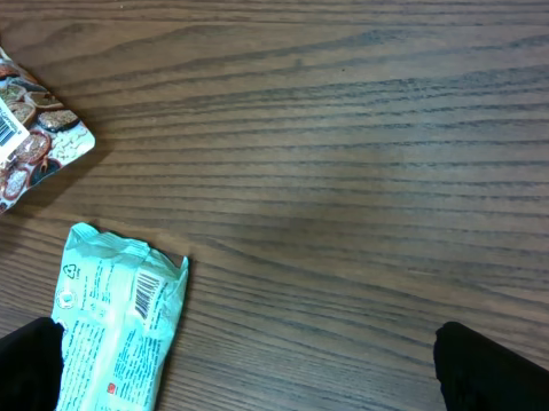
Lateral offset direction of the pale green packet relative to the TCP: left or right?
Left.
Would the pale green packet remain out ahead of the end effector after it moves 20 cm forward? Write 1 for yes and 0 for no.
0
